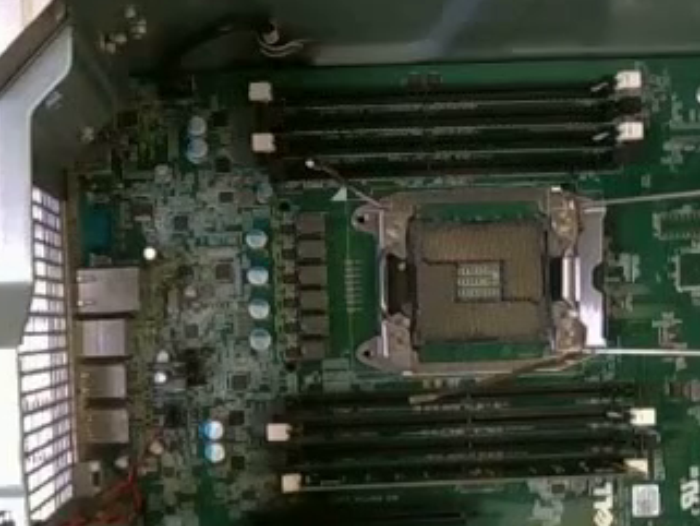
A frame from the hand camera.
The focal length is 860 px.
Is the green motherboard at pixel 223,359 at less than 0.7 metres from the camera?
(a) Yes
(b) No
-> a
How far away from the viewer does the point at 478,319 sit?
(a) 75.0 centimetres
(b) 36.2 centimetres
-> b
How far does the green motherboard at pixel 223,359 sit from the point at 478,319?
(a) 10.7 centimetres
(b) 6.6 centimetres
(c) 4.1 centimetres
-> a
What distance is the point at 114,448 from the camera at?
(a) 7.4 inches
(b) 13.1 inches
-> b
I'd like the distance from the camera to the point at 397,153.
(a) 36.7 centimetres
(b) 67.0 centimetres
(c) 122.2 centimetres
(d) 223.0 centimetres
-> a
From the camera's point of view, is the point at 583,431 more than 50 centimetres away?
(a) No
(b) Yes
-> a
